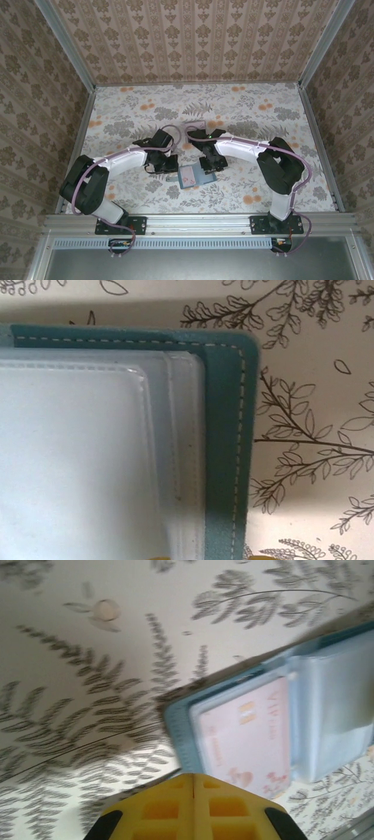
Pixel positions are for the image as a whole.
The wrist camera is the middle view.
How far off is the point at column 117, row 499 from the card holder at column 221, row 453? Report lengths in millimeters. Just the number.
31
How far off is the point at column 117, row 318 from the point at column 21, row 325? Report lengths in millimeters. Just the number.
22
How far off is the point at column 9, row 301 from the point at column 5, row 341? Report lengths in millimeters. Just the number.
10
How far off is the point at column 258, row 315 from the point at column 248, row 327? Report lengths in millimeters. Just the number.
4
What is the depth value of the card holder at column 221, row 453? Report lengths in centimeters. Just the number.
8.8
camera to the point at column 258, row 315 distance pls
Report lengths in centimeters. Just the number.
8.3
